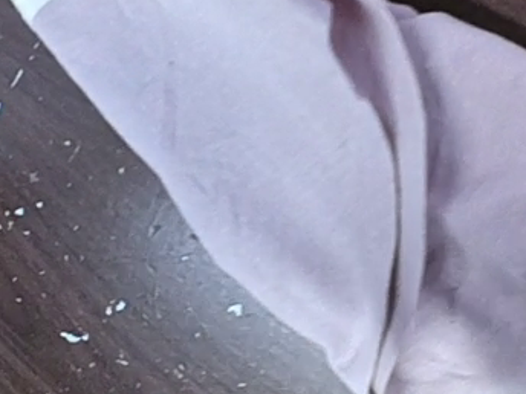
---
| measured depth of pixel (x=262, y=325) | 0.160 m |
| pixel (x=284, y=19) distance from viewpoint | 0.125 m |
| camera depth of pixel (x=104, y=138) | 0.181 m |
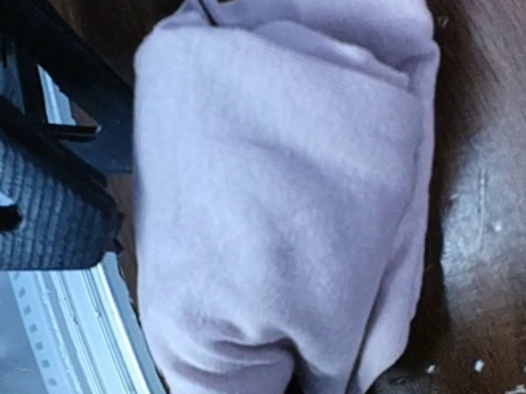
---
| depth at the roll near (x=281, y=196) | 0.067 m |
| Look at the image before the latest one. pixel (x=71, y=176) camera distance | 0.192 m |
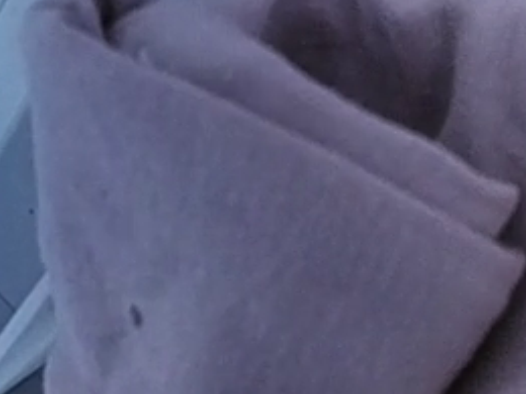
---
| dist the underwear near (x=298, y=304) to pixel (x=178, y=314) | 0.011 m |
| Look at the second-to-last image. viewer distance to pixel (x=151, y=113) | 0.071 m |
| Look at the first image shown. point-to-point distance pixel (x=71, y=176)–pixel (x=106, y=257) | 0.034 m |
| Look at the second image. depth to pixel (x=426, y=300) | 0.081 m |
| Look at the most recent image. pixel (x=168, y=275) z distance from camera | 0.061 m |
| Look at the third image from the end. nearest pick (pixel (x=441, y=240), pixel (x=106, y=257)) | Pixel (x=441, y=240) |
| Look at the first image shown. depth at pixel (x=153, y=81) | 0.156 m |
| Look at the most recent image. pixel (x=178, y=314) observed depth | 0.061 m |
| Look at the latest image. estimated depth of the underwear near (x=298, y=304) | 0.059 m |
